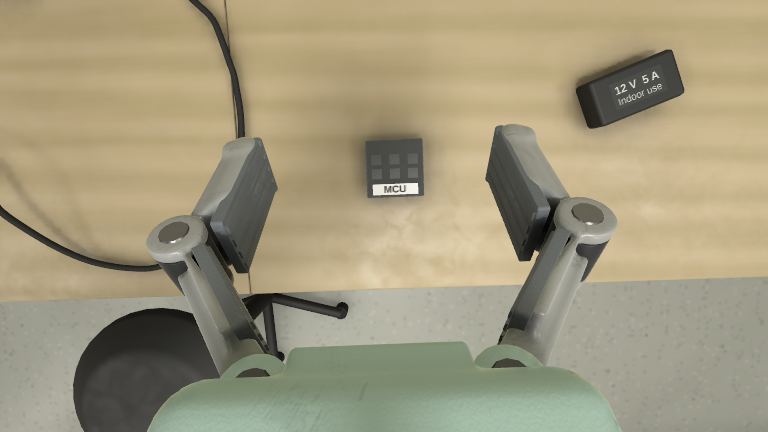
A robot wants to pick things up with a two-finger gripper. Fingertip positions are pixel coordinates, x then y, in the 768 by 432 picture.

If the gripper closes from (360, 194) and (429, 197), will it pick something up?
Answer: Yes

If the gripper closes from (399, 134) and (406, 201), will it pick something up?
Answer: Yes

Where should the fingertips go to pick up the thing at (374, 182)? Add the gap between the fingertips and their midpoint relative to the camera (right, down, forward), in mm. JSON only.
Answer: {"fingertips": [[359, 169], [430, 167]], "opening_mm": 90, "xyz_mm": [14, -60, 453]}

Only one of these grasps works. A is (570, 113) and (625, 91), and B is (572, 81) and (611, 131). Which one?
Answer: B

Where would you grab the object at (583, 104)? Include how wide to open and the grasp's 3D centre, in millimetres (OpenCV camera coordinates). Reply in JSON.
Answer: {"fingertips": [[612, 62], [631, 122]], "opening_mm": 76, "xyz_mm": [288, -149, 434]}

